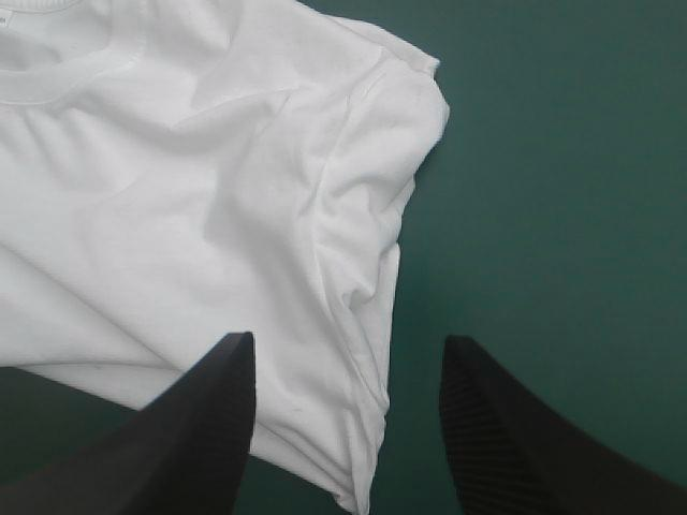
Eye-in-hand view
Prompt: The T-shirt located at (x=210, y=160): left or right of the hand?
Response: Left

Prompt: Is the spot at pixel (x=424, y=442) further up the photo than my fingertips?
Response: No

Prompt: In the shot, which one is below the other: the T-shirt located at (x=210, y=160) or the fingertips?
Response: The fingertips

